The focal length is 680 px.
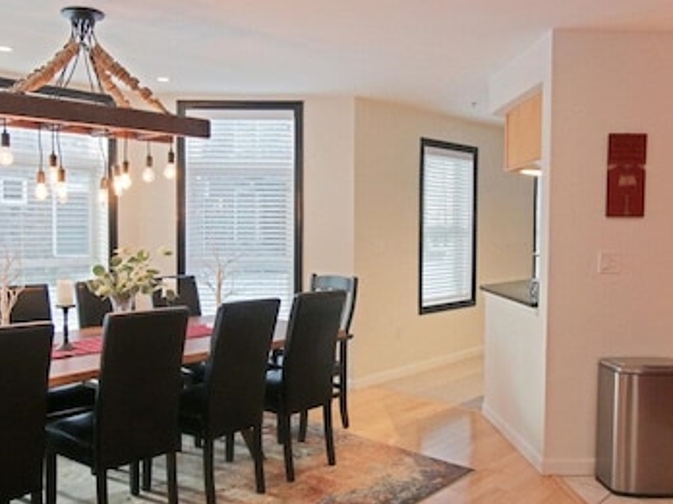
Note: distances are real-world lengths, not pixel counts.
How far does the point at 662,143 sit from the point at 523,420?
1790 mm

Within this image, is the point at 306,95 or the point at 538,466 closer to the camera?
the point at 538,466

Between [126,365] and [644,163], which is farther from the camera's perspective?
[644,163]

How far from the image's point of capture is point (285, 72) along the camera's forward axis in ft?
15.7

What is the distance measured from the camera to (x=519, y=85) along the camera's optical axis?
4378mm

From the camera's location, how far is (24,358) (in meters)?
2.42

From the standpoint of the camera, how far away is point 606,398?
3648 mm

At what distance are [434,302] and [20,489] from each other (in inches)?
186

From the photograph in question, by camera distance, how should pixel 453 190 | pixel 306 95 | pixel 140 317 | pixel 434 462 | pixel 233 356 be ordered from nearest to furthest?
1. pixel 140 317
2. pixel 233 356
3. pixel 434 462
4. pixel 306 95
5. pixel 453 190

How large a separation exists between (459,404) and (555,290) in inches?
70.4

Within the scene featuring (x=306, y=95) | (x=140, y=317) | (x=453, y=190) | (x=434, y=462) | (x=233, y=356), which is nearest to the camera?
(x=140, y=317)

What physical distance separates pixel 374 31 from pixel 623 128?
57.4 inches

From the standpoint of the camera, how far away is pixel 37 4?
3.30 meters

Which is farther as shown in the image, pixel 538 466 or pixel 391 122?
pixel 391 122

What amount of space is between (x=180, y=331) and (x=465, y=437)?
2.32 meters

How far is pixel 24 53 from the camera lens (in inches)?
169

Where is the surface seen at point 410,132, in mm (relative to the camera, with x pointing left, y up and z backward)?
(-672, 1089, -6240)

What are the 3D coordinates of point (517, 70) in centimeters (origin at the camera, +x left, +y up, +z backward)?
(-115, 116, -442)

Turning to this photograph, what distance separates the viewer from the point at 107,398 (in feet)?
9.10

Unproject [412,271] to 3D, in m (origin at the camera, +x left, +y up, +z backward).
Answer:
(-0.70, -0.19, -6.32)

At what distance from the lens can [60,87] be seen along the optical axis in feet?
16.5

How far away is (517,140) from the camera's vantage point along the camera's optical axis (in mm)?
4610

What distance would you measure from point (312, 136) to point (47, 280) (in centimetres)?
241
